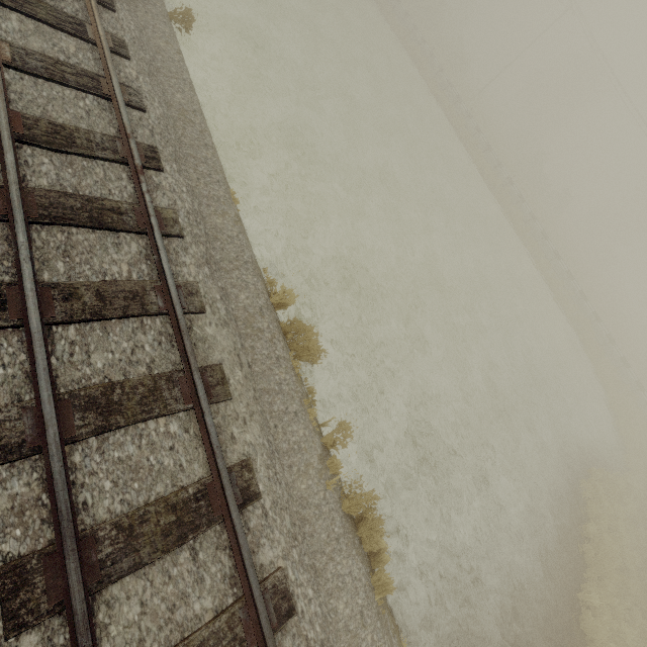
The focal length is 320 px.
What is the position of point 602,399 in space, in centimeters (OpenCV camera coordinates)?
(1790, 491, 2080)

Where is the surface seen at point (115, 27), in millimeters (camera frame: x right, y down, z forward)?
(-4244, -6041, 6609)

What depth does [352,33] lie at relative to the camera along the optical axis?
75.1ft

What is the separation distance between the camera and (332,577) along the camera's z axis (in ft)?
15.4

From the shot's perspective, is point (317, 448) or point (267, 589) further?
point (317, 448)

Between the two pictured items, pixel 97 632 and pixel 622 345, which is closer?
pixel 97 632

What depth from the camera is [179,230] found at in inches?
212

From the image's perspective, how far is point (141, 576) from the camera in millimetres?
3348

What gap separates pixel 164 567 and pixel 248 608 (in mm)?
1100

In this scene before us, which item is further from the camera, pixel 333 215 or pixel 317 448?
pixel 333 215

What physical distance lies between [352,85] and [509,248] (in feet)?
51.4

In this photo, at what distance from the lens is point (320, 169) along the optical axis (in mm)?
12008

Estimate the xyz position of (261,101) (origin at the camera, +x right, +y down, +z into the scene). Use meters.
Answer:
(-2.21, -7.87, 11.48)

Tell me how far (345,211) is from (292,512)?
9.79m

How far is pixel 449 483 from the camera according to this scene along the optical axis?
8.33 m

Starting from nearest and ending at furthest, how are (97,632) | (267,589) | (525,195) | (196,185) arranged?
(97,632) < (267,589) < (196,185) < (525,195)

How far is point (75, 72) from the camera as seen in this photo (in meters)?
5.45

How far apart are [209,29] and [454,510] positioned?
17.0 metres

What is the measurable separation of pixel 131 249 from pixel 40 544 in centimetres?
364

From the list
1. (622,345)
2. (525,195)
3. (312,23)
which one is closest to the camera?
(312,23)

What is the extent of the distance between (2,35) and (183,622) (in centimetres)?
847

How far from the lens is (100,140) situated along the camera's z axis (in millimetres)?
5195
